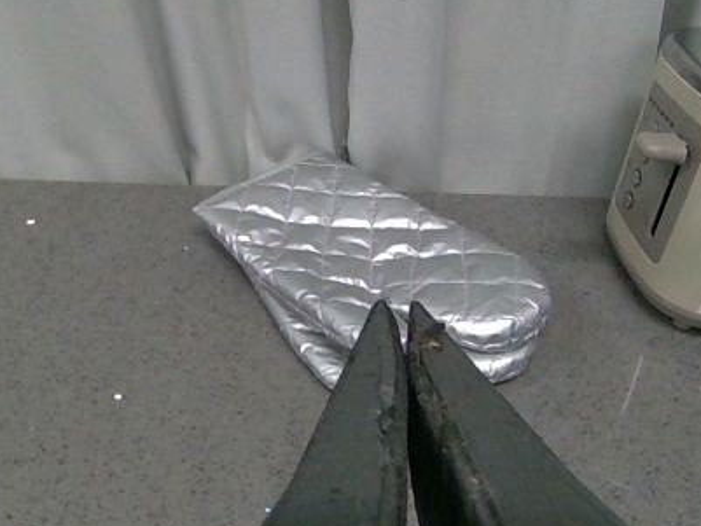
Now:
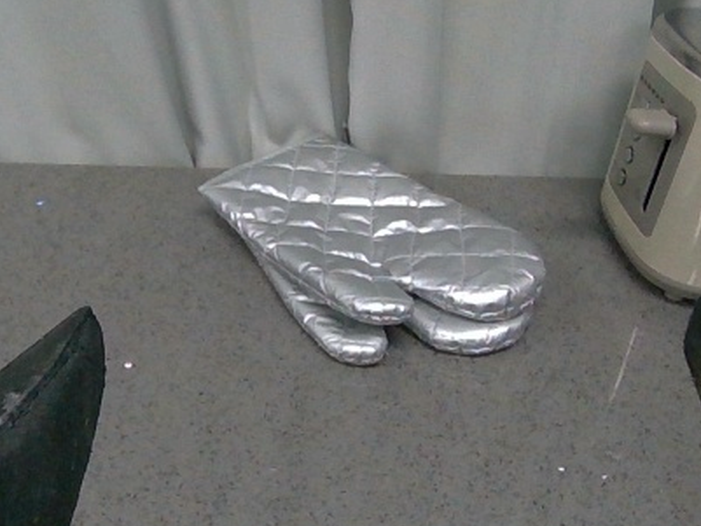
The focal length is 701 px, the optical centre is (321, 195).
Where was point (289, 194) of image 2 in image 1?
[286, 216]
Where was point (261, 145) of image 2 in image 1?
[258, 163]
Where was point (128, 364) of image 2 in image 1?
[118, 395]
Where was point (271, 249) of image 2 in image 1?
[268, 274]
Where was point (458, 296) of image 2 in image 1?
[461, 326]
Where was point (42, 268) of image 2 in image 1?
[31, 291]
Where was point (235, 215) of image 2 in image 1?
[230, 238]
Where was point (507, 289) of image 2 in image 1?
[511, 319]
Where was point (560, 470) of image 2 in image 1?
hidden
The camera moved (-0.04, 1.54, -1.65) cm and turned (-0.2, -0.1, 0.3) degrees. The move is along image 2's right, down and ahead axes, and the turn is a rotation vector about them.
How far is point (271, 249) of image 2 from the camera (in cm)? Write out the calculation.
In image 1: (268, 274)
Lens distortion: small
Without the rotation = (268, 274) rotated by (0.2, 0.1, -0.3) degrees = (270, 272)
Shift in y = 272 - 249 = 23 px
Pixels from centre = 272 - 195 = 77 px
Depth = (focal length * move down - pixels from centre * move ahead) / shift = (701 * 1.54 - 77 * (-1.65)) / 23 = (1079.54 - (-127.05)) / 23 = 1206.59 / 23 = 52.5 cm
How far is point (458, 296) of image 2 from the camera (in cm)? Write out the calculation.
In image 1: (461, 326)
Lens distortion: small
Without the rotation = (461, 326) rotated by (0.2, 0.1, -0.3) degrees = (463, 323)
Shift in y = 323 - 296 = 27 px
Pixels from centre = 323 - 195 = 128 px
Depth = (focal length * move down - pixels from centre * move ahead) / shift = (701 * 1.54 - 128 * (-1.65)) / 27 = (1079.54 - (-211.2)) / 27 = 1290.74 / 27 = 47.8 cm
